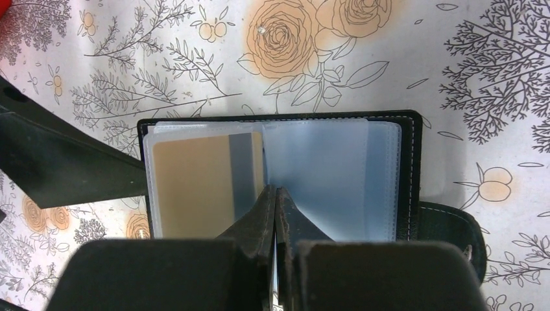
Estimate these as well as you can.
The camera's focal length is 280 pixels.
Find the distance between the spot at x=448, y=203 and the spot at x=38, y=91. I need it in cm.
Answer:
My estimate is 31.1 cm.
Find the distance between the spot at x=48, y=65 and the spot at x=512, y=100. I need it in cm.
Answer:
My estimate is 30.7 cm.
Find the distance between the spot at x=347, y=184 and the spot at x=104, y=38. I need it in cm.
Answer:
My estimate is 19.4 cm.
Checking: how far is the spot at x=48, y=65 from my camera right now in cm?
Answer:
Close to 22.6 cm.
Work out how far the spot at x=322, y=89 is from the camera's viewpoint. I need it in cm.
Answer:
That's 14.0 cm.
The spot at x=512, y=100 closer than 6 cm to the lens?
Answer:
no
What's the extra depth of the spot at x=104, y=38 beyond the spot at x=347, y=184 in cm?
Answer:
Estimated 5.8 cm.
